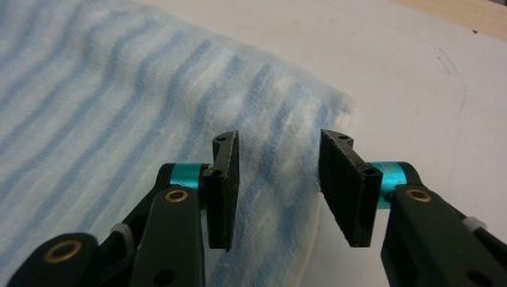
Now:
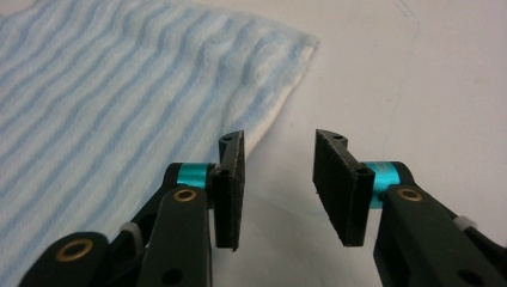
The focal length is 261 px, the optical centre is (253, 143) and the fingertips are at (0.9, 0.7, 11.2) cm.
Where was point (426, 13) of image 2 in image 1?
[472, 73]
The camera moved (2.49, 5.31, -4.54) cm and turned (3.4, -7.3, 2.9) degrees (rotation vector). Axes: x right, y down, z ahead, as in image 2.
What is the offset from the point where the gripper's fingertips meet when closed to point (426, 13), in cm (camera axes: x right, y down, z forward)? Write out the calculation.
Match in image 1: (472, 73)
Lens distortion: small
With the camera's turn undone = (472, 73) rotated by (-3.4, 7.3, -2.9) degrees = (527, 69)
Shift in x = 527 - 426 = 101 px
Pixels from centre = 527 - 253 = 274 px
Depth = (focal length * move right - pixels from centre * move ahead) / shift = (261 * 2.49 - 274 * (-4.54)) / 101 = (649.89 - (-1243.96)) / 101 = 1893.85 / 101 = 18.8 cm
Right of the camera ≈ 12.7 cm
Down from the camera ≈ -9.5 cm
Offset = (right, down, depth) - fingertips = (12.7, -9.5, 18.8) - (0.9, 0.7, 11.2) = (11.8, -10.2, 7.6) cm
If I closed now, would that point be between the fingertips? no
